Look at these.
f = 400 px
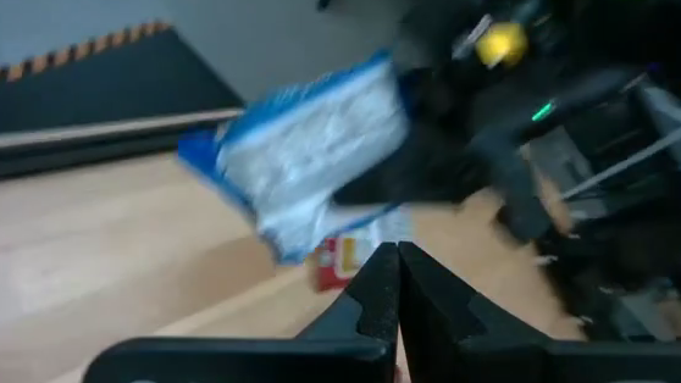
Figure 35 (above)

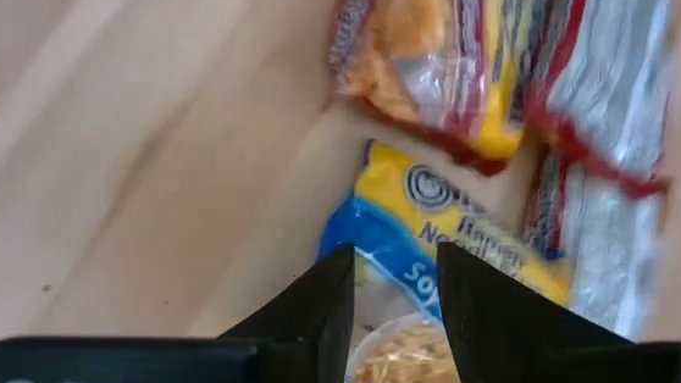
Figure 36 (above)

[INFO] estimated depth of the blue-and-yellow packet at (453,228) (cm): 17.9
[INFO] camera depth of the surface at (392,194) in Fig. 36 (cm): 17.4
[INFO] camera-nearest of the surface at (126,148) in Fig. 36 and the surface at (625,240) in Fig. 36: surface at (126,148) in Fig. 36
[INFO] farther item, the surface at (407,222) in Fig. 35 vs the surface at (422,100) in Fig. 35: surface at (407,222) in Fig. 35
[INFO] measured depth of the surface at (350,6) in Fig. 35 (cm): 223.4
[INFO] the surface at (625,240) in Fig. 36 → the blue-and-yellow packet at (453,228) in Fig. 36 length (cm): 13.5
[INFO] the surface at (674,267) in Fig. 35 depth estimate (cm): 51.9
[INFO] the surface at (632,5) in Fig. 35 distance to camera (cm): 19.0
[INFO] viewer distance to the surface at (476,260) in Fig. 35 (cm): 54.5
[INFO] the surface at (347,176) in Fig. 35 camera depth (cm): 23.0
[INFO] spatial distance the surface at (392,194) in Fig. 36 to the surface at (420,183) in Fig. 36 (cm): 1.6
